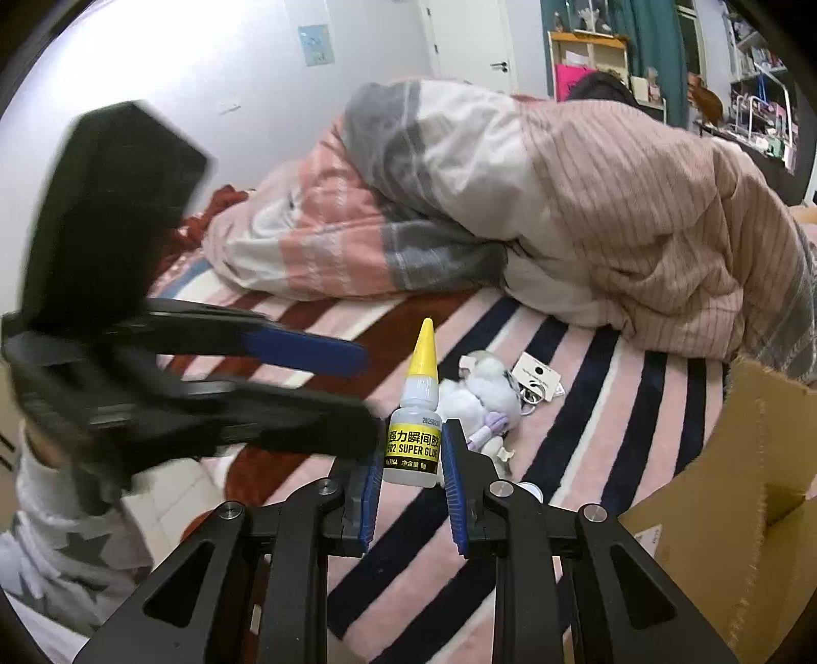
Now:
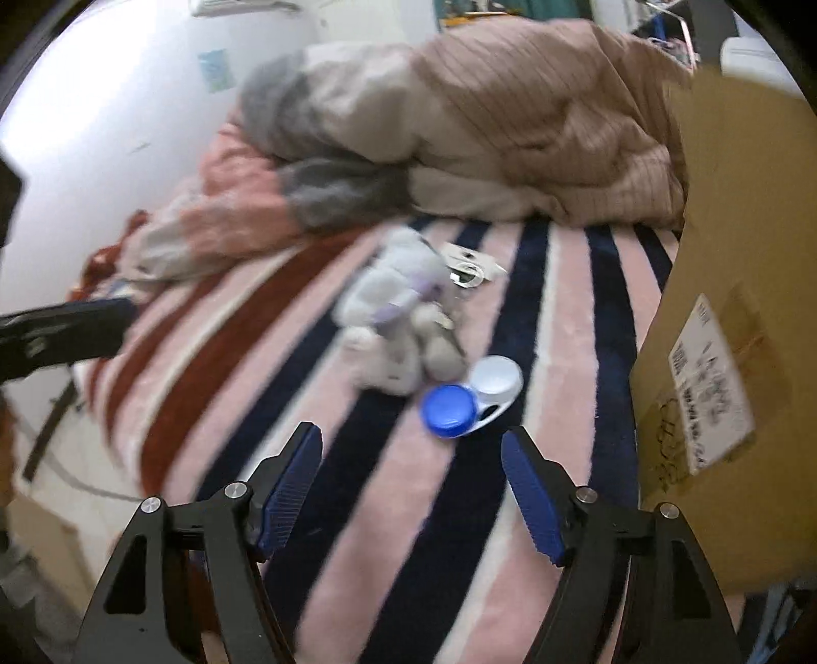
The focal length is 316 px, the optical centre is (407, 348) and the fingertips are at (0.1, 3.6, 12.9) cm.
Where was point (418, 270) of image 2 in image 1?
[496, 406]
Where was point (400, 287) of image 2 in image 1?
[479, 418]
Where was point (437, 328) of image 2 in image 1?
[497, 460]
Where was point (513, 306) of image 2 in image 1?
[560, 431]
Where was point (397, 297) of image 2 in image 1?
[475, 432]
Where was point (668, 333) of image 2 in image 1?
[637, 523]
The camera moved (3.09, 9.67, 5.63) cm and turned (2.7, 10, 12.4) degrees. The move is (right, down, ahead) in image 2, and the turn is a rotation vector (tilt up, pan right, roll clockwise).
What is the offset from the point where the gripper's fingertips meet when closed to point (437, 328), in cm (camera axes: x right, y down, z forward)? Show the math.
Match in image 1: (497, 460)
Lens distortion: small
With the camera's turn undone = (497, 460) rotated by (-2.7, -10, -12.4) degrees = (464, 456)
Shift in y = 456 - 328 = 128 px
Pixels from centre = 456 - 348 = 108 px
Depth = (focal length * move down - pixels from centre * move ahead) / shift = (316 * 9.67 - 108 * 5.63) / 128 = (3055.72 - 608.04) / 128 = 2447.68 / 128 = 19.1 cm
Right of the camera = (x - centre x) * depth / focal length = (437 - 407) * 19.1 / 316 = 1.8 cm
Down from the camera = (y - centre y) * depth / focal length = (328 - 348) * 19.1 / 316 = -1.2 cm
From the fingertips = (right, down, depth) - fingertips = (1.8, -1.2, 19.1) - (0.1, 3.6, 12.9) = (1.7, -4.8, 6.2) cm
Would closing now pinch that exact spot? no
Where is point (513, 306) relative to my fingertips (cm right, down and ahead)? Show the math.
Match in image 1: (560, 431)
Lens distortion: too large to triangulate
Depth by eye ≈ 22.5 cm
Right of the camera ≈ 8.0 cm
Down from the camera ≈ -3.2 cm
From the fingertips = (right, down, depth) - fingertips = (8.0, -3.2, 22.5) - (0.1, 3.6, 12.9) = (7.9, -6.8, 9.6) cm
Would closing now pinch that exact spot? no
